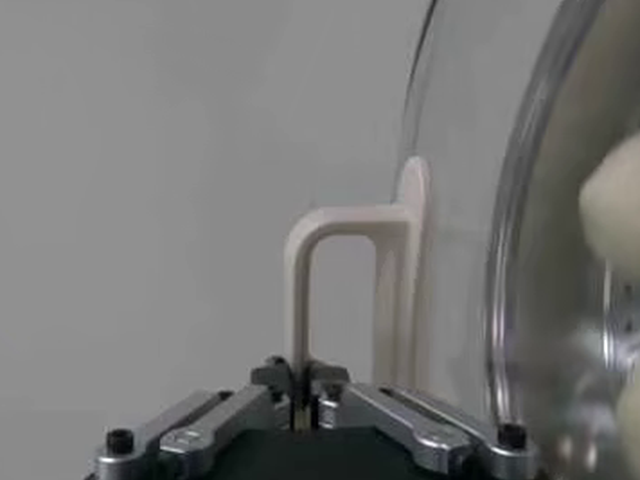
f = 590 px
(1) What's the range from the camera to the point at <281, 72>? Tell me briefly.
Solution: The distance between the lens and the point at <281, 72> is 20 inches.
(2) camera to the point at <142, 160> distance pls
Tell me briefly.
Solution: In this image, the depth of the point at <142, 160> is roughly 21 inches.
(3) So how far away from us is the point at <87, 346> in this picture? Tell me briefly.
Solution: The camera is separated from the point at <87, 346> by 22 inches.
